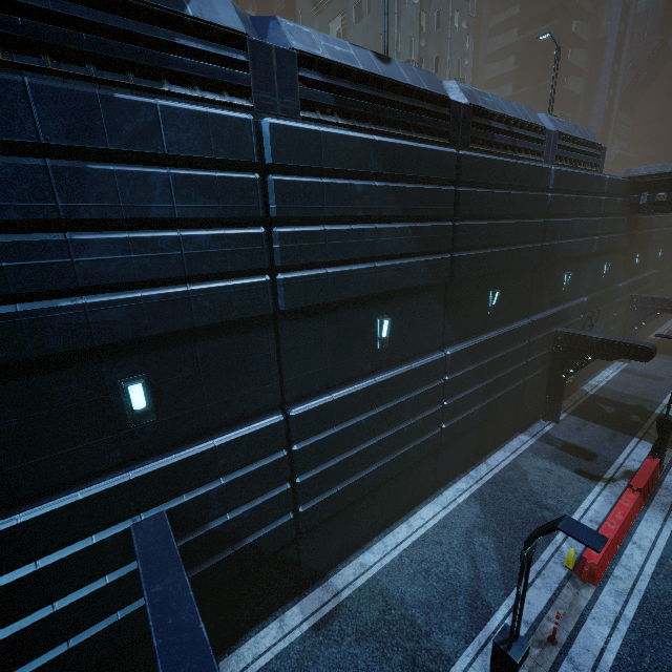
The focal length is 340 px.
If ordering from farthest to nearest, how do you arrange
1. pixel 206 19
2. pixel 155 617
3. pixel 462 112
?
pixel 462 112, pixel 206 19, pixel 155 617

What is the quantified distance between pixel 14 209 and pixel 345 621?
1123 centimetres

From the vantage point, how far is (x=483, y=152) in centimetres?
1070

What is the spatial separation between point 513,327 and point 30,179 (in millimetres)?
14685

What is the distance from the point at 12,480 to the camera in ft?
16.9

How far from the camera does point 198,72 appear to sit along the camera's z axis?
5.68 meters

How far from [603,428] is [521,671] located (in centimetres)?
1305

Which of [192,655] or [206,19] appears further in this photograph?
[206,19]

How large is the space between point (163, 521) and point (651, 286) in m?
34.7

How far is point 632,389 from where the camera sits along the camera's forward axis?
67.2 ft

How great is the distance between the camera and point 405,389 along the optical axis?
10203 millimetres

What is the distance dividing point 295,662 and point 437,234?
1153 centimetres

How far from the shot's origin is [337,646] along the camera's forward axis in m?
8.41

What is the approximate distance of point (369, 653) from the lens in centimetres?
823

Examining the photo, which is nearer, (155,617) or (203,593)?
(155,617)

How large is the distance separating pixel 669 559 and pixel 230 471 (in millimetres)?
13289

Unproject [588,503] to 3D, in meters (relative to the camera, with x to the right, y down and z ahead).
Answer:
(9.26, 6.14, 12.32)

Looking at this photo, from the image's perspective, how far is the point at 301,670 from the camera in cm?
797

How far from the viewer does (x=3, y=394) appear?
4883 millimetres

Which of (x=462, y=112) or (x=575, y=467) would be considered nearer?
(x=462, y=112)

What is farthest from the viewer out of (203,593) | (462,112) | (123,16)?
(462,112)

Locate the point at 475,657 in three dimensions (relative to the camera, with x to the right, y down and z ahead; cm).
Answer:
(334, 772, 806)

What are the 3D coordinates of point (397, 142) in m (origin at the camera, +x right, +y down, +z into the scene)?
(1.46, -4.61, 8.00)
